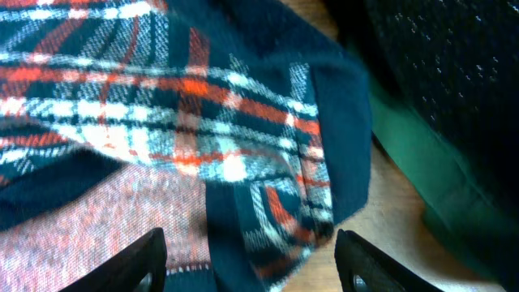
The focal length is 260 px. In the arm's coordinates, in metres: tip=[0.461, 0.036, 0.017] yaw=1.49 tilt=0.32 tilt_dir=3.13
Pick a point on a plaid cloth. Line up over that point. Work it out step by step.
Plaid cloth: pixel (199, 94)
Going straight down, the gripper lands at: (257, 229)
Offset right in the picture ≈ -0.020 m
Offset up in the picture ≈ 0.053 m
Picture right, in the arm's axes = (cos(yaw), sin(yaw)) = (cos(1.49), sin(1.49)) = (0.081, 0.997)
Picture up, in the arm's axes = (-sin(yaw), cos(yaw)) = (-0.997, 0.081)
Move = offset right × picture right + offset up × picture up = -0.020 × (0.081, 0.997) + 0.053 × (-0.997, 0.081) = (-0.054, -0.016) m
New position = tip + move = (0.461, 0.036) + (-0.054, -0.016) = (0.407, 0.020) m
Distance to move = √((-0.054)² + (-0.016)²) = 0.056 m
Lined up before moving (within 0.02 m)? 0.056 ≥ 0.02, so no
